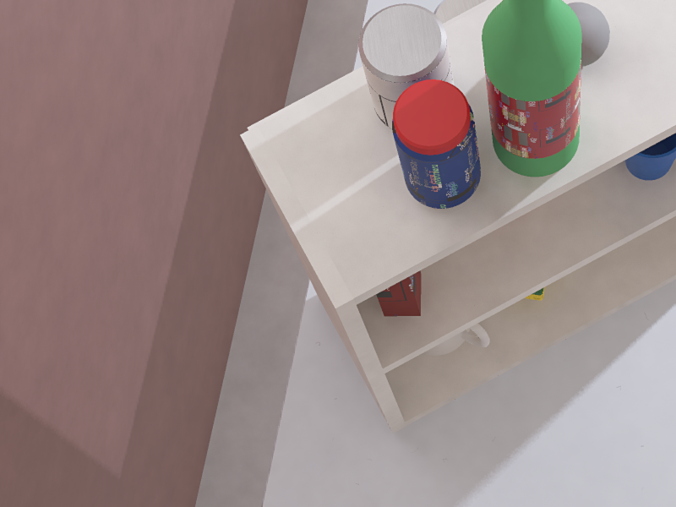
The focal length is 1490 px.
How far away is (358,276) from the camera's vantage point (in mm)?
1293

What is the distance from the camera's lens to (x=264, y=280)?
2492 millimetres

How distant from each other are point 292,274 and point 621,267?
86.3 centimetres

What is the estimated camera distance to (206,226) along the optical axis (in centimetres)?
223.2

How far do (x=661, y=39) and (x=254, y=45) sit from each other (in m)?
1.121

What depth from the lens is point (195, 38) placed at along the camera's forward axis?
81.13 inches

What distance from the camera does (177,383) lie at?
86.21 inches

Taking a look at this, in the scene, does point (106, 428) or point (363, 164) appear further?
point (106, 428)

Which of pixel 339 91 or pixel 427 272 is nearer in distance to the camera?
pixel 339 91

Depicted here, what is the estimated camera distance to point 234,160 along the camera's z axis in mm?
2334

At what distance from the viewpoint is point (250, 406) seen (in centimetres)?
242.0

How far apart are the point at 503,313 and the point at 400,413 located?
0.582ft

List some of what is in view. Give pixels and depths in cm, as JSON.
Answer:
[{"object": "can", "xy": [402, 53], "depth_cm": 123.7}]

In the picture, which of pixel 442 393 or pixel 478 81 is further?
pixel 442 393

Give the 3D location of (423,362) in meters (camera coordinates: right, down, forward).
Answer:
(0.099, 0.125, 1.720)

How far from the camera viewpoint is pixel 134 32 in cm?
182.3

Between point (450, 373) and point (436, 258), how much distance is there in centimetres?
43.3

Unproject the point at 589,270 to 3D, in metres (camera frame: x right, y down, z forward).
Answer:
(0.291, 0.020, 1.730)
